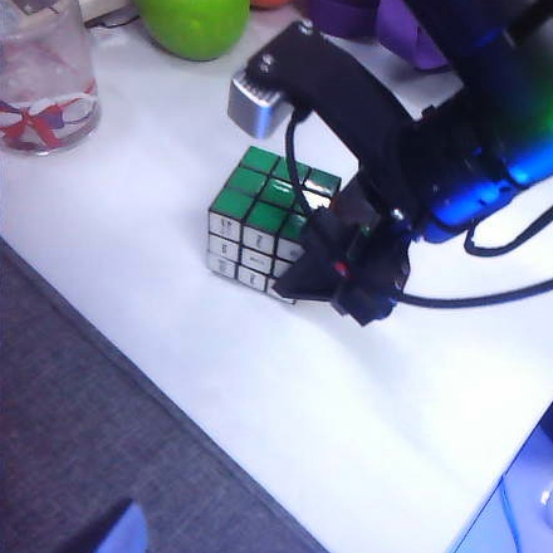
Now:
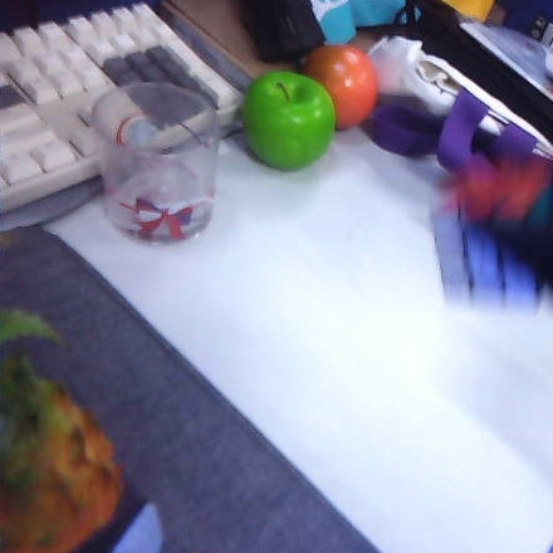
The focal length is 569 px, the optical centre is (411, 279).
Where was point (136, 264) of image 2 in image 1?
[7, 178]
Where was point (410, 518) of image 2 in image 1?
[329, 458]
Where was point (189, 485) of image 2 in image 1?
[47, 434]
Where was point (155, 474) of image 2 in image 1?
[5, 422]
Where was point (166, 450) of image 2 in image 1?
[20, 394]
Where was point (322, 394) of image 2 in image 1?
[229, 321]
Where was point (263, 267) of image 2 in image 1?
[164, 175]
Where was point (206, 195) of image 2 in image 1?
[82, 90]
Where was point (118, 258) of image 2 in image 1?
out of view
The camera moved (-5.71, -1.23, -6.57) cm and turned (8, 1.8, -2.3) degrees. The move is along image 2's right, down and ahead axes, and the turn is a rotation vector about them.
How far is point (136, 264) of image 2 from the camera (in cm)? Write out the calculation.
In image 1: (7, 178)
Lens distortion: small
With the camera's turn undone = (7, 178) rotated by (-8, -1.8, 2.3) degrees = (-10, 241)
Shift in x = -10 − 136 = -146 px
Pixels from centre = -10 − 411 = -421 px
Depth = (focal length × move right − pixels from centre × move ahead) / shift = (569 × (-5.71) − (-421) × (-6.57)) / (-146) = (-3248.99 − 2765.97) / (-146) = -6014.96 / (-146) = 41.2 cm
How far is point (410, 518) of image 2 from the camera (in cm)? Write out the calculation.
In image 1: (329, 458)
Lens distortion: small
With the camera's turn undone = (329, 458) rotated by (-8, -1.8, 2.3) degrees = (296, 547)
Shift in x = 296 − 410 = -114 px
Pixels from centre = 296 − 411 = -115 px
Depth = (focal length × move right − pixels from centre × move ahead) / shift = (569 × (-5.71) − (-115) × (-6.57)) / (-114) = (-3248.99 − 755.55) / (-114) = -4004.54 / (-114) = 35.1 cm
